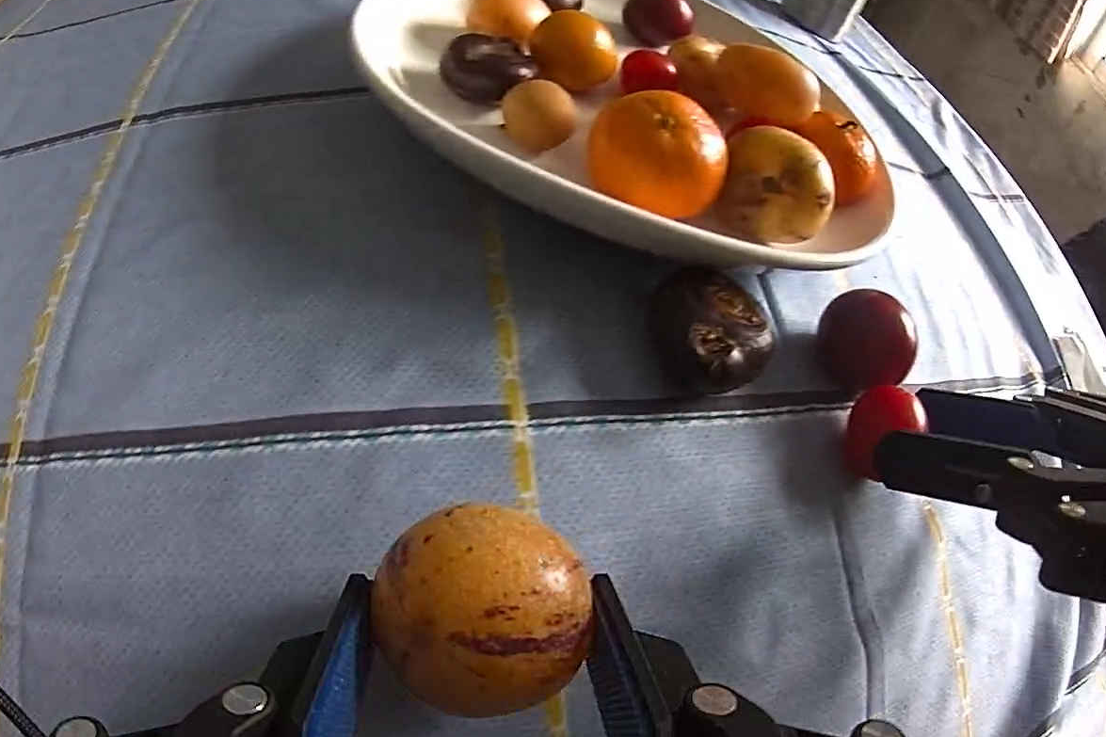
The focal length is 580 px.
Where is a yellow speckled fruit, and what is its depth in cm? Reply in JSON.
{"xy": [477, 594], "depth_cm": 9.7}
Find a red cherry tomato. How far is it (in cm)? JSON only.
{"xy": [886, 408], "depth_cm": 15.5}
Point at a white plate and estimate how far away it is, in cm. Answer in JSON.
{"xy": [404, 24], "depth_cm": 21.2}
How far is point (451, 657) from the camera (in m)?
0.10
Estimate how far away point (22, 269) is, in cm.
16.2
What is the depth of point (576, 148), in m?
0.20
